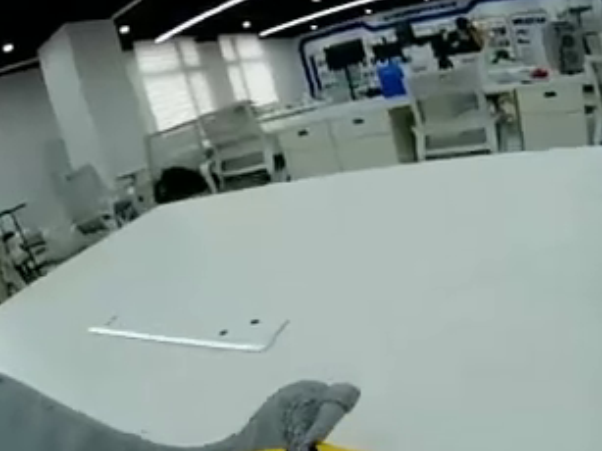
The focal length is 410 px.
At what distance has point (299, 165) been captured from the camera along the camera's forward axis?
9.437 feet

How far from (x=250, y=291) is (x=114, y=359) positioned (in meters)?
0.18

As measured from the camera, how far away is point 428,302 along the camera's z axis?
14.00 inches

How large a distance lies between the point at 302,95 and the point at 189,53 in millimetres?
1912

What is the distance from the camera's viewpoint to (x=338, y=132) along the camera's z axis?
2.68m

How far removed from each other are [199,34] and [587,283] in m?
6.74

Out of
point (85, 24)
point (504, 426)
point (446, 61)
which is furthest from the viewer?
point (85, 24)

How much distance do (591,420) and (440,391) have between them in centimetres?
10.6

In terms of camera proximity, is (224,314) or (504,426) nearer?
(504,426)

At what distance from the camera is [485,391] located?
0.776ft

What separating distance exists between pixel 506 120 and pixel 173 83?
16.068 feet

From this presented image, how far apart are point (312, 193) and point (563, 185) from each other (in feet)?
1.59

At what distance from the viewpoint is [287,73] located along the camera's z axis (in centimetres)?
597.0

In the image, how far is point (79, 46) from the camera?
384.6 cm

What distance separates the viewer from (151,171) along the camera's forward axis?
2991 millimetres

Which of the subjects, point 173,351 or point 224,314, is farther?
point 224,314

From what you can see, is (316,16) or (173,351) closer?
(173,351)

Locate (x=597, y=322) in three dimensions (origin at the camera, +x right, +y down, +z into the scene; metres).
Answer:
(0.229, 0.069, 0.254)

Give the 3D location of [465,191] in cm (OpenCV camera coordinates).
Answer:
(25.8, -5.7, 61.5)

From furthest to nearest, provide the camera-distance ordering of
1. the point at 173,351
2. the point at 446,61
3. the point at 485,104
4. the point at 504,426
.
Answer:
1. the point at 446,61
2. the point at 485,104
3. the point at 173,351
4. the point at 504,426

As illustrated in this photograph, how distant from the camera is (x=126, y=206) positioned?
3.76 metres

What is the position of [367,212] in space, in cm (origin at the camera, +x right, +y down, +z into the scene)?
(10.3, -2.0, 63.7)

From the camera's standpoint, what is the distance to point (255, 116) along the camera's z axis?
2.96 metres
